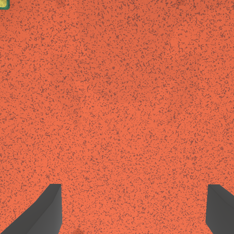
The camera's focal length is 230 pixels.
distance from camera to the spot at pixel (90, 62) (cm)	22.1
depth of the spot at pixel (218, 91) (cm)	23.0
the spot at pixel (172, 140) observed depth (cm)	23.5
the spot at pixel (147, 160) range from camera (cm)	23.6
range to the spot at pixel (168, 43) (cm)	22.2
lens-to-spot at pixel (85, 136) distance (cm)	23.0
point-to-point distance the spot at pixel (172, 140)–the spot at pixel (147, 160) (cm)	3.3
